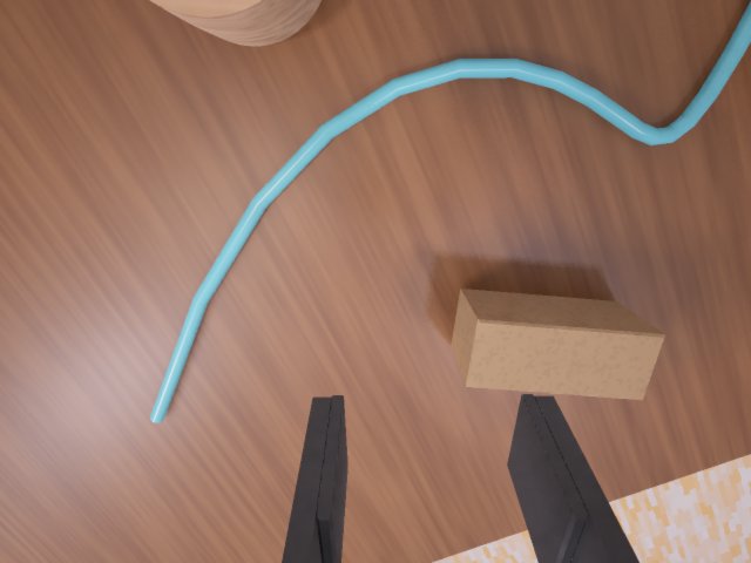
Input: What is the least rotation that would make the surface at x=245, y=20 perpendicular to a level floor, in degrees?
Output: 1
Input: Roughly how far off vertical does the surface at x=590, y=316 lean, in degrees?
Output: 0
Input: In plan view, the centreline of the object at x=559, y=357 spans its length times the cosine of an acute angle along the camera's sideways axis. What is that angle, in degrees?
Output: 5
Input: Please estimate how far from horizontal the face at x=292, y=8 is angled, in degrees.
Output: 88
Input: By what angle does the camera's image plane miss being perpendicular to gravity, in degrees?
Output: 19
